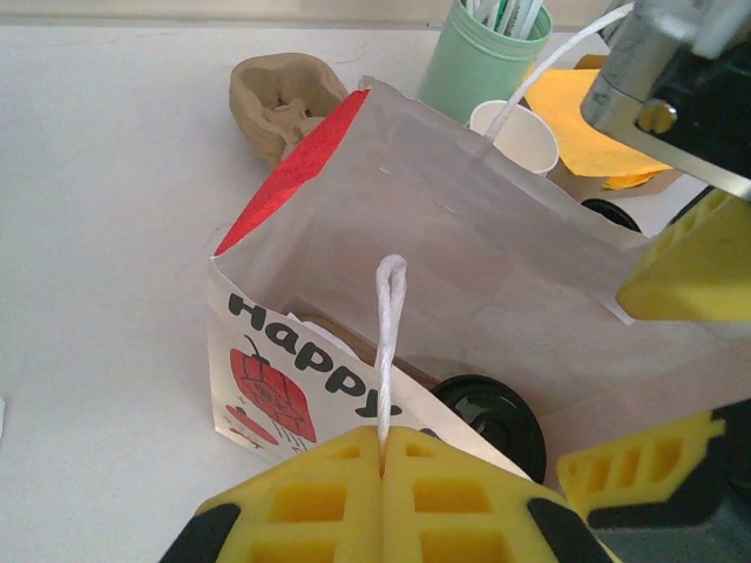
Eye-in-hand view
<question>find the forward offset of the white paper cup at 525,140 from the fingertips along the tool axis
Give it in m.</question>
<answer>0.386 m</answer>
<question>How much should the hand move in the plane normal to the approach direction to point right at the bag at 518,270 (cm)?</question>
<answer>right: 7.3 cm; down: 3.0 cm</answer>
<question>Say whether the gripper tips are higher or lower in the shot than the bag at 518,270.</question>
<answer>lower</answer>
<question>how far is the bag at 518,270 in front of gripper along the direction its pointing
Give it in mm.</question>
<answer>157 mm</answer>
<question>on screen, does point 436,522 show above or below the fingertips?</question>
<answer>below</answer>
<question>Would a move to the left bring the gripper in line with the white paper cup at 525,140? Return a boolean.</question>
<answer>false</answer>
